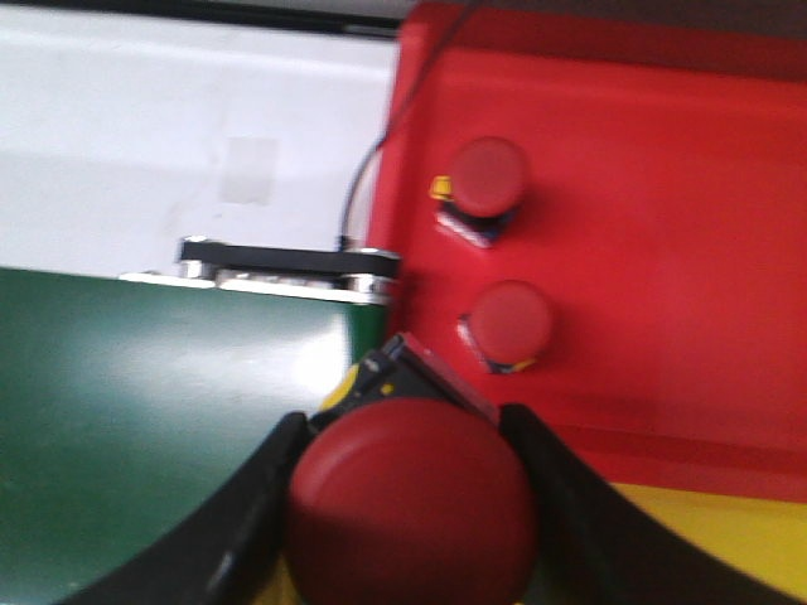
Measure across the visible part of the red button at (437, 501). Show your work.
Physical span ~ 3.4 cm
Edge pixels: (289, 501), (532, 501)
Apparent span = 532 - 289 = 243 px
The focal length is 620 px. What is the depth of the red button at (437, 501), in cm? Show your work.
Depth = focal length * physical span / apparent span = 620 * 3.4 / 243 = 8.7 cm
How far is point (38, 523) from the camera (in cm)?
28.2
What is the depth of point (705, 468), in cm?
30.5
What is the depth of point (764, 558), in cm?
32.6
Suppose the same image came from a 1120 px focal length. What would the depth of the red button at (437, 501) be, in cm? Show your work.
Depth = focal length * physical span / apparent span = 1120 * 3.4 / 243 = 15.7 cm
